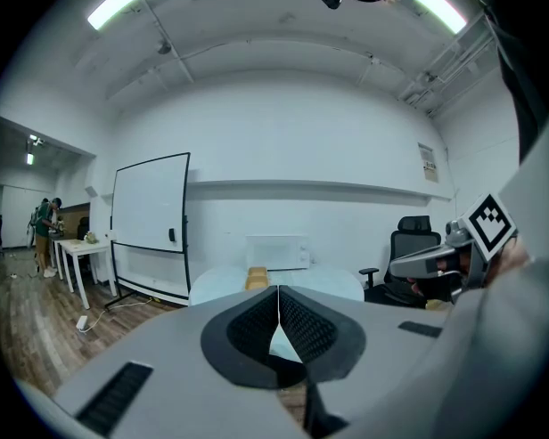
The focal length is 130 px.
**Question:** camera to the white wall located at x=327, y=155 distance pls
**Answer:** 116.9 centimeters.

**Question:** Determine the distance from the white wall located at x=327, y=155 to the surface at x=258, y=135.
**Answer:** 69.2 centimeters.

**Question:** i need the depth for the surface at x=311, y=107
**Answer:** 118.1 centimeters.

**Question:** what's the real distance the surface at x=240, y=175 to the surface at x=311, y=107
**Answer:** 108.1 centimeters.

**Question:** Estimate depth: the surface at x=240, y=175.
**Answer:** 116.5 centimeters.

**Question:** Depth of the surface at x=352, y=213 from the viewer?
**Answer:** 129.8 centimeters.

